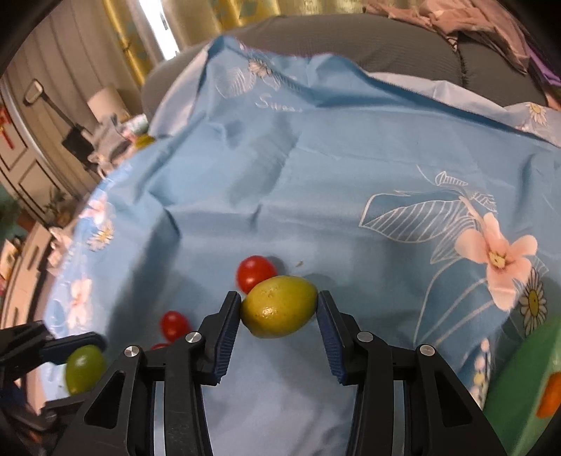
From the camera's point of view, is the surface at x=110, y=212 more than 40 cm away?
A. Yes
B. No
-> B
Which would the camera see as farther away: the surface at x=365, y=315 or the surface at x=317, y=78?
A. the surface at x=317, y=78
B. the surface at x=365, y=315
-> A
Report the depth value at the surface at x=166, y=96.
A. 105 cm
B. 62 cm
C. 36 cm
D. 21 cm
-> C
